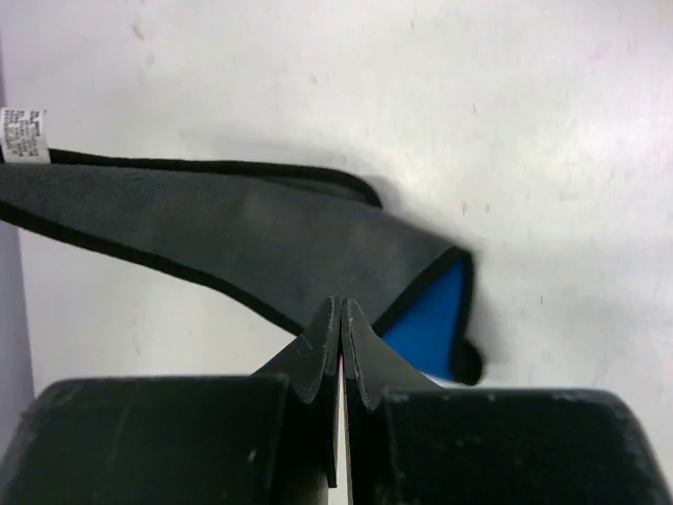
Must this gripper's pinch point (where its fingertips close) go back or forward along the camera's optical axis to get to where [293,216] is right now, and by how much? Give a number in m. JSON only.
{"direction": "forward", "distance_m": 0.146}

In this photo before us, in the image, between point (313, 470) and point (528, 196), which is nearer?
point (313, 470)

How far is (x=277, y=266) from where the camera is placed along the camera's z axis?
11.54 inches

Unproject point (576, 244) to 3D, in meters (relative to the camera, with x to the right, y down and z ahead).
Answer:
(0.143, -0.009, 0.254)

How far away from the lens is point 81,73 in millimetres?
491

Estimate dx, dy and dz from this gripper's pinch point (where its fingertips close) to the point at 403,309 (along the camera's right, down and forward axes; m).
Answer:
(0.040, 0.016, 0.128)

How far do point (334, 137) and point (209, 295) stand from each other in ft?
0.664

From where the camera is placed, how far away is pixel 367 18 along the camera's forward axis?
30.7 cm

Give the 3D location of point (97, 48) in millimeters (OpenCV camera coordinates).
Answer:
(-286, -243, 472)

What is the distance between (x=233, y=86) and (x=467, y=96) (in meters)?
0.214

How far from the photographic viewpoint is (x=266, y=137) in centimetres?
36.3

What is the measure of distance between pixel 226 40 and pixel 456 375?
0.347 m

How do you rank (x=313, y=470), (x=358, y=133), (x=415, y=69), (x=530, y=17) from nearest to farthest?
(x=313, y=470) < (x=530, y=17) < (x=415, y=69) < (x=358, y=133)

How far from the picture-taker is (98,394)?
0.034 meters

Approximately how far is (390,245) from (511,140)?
104 millimetres

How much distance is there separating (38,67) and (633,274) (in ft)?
2.285

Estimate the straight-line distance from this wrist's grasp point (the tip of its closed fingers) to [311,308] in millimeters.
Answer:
145

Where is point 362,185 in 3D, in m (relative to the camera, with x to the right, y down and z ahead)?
(0.013, -0.055, 0.313)

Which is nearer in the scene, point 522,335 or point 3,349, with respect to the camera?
point 522,335

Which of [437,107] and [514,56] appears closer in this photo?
[514,56]

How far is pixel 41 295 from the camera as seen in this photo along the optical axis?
23.04 inches

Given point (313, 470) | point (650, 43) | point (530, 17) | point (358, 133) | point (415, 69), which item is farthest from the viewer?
point (358, 133)

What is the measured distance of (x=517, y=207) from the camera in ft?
0.880

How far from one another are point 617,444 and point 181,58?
46.8 centimetres

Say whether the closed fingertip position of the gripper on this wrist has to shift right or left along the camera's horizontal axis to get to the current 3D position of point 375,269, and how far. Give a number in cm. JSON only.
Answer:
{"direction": "right", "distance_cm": 2.2}

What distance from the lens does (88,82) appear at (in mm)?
486

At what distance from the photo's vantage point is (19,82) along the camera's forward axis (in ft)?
1.853
